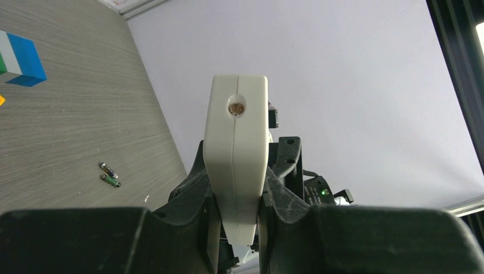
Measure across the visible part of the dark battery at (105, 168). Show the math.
True size: about 4.4 cm
Endpoints: (99, 163), (116, 178)
Size in pixels = sqrt((116 - 99)^2 + (178 - 163)^2) = 23 px
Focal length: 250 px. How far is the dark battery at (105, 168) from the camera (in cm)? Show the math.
Depth = focal length * true size / size in pixels = 250 * 4.4 / 23 = 47.8 cm
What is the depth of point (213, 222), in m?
0.11
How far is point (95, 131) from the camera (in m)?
0.49
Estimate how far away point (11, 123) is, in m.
0.34
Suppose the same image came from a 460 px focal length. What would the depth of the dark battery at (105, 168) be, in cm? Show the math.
Depth = focal length * true size / size in pixels = 460 * 4.4 / 23 = 88.0 cm
